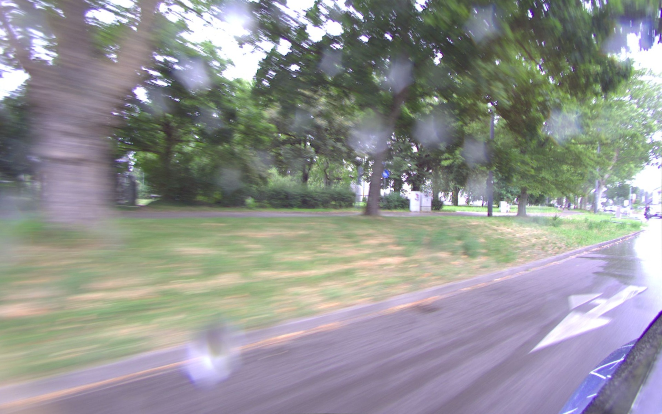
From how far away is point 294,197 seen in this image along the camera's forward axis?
19.9 m

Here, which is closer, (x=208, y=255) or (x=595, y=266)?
(x=208, y=255)

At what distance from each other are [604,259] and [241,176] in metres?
16.3

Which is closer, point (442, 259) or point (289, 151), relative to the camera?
point (442, 259)

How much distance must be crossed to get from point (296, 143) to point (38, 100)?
787 inches

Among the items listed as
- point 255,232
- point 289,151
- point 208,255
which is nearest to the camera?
point 208,255

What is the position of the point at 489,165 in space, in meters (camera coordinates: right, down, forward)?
(6.49, -1.46, 13.60)

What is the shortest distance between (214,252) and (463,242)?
6.93m

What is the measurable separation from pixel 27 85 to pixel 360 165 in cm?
1882

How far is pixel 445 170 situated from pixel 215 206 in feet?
75.6

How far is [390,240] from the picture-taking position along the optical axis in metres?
9.00

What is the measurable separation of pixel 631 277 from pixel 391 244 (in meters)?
5.12

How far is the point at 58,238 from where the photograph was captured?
5.15 m

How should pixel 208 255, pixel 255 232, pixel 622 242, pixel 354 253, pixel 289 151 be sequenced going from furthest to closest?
pixel 289 151, pixel 622 242, pixel 255 232, pixel 354 253, pixel 208 255

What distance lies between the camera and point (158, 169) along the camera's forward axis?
16.4m

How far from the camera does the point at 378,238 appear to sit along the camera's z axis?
912cm

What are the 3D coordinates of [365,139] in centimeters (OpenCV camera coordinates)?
(287, -442, 2486)

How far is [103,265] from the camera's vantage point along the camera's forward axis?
16.2 ft

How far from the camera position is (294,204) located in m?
19.8

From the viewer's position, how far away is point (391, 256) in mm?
7562

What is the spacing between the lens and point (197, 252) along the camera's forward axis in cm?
604

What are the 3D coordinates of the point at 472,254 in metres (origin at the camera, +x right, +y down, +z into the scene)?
(3.67, 1.25, 8.60)

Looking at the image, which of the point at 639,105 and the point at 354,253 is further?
the point at 639,105
